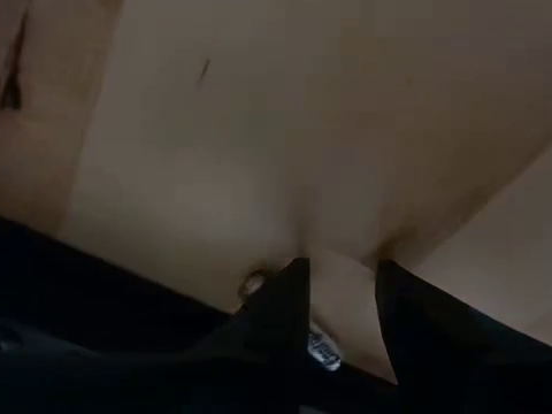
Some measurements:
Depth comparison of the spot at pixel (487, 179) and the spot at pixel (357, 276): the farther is the spot at pixel (357, 276).
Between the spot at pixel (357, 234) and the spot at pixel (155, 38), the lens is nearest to the spot at pixel (155, 38).
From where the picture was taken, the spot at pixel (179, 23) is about 0.08 metres away.
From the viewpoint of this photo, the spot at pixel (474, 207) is 0.10 metres away.
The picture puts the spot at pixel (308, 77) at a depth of 0.08 metres.
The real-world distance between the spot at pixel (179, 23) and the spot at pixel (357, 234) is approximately 0.07 metres.
